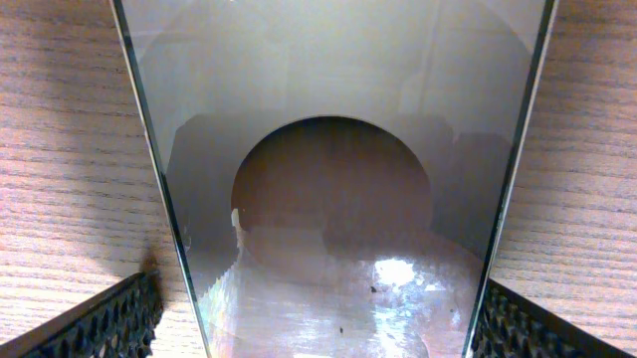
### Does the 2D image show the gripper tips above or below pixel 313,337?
above

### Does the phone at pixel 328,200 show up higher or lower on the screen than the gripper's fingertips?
higher

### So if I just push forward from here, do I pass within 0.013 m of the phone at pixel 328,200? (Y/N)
N

